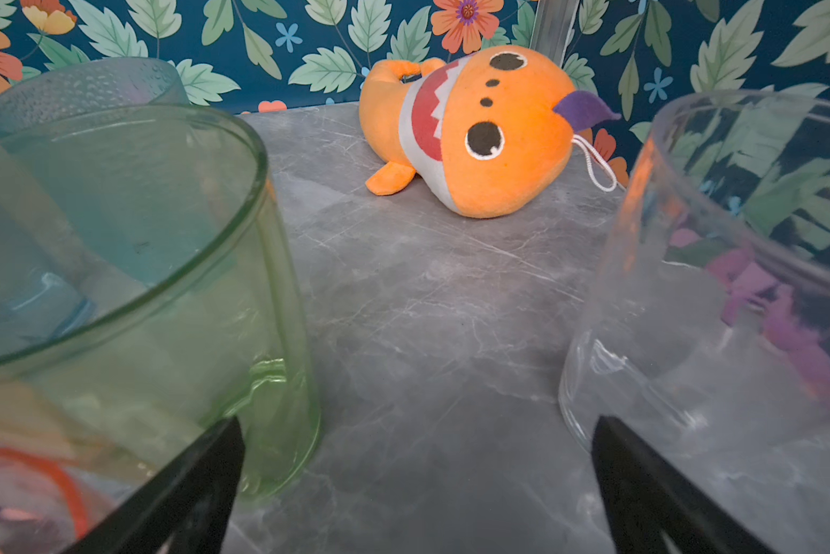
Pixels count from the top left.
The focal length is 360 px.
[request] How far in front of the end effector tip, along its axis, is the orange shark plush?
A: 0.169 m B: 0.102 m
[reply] A
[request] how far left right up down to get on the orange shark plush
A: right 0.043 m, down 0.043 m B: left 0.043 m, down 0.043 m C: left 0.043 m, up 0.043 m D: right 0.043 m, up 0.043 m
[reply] D
